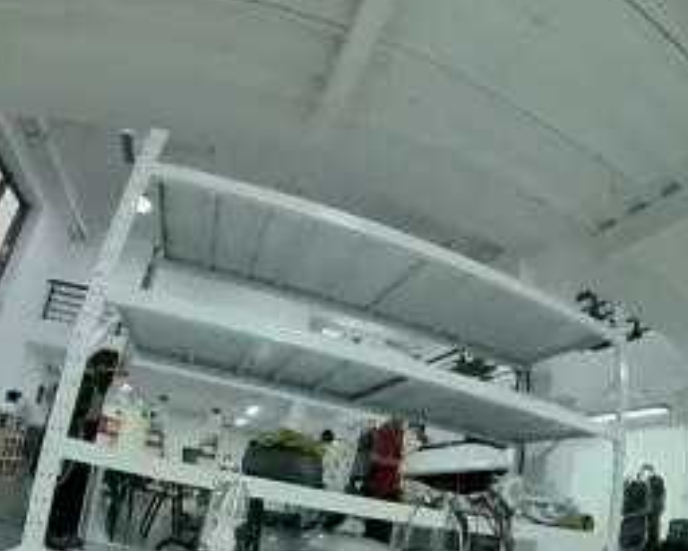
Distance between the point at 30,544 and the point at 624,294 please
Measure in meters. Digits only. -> 3.54
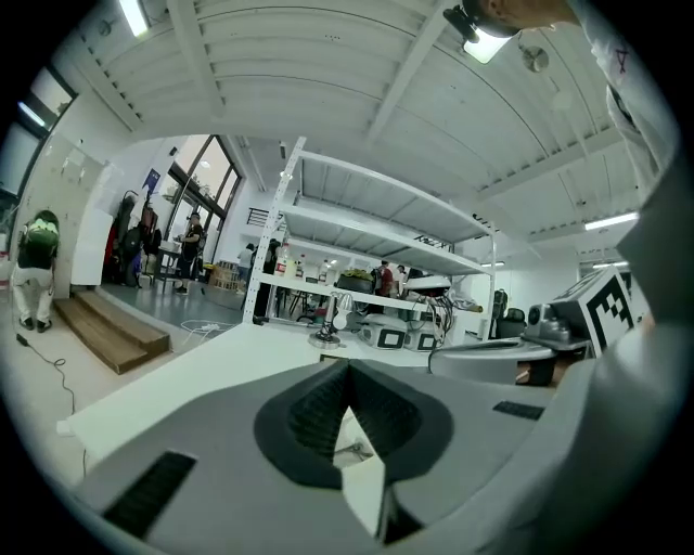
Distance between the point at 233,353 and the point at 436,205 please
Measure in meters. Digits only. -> 1.59
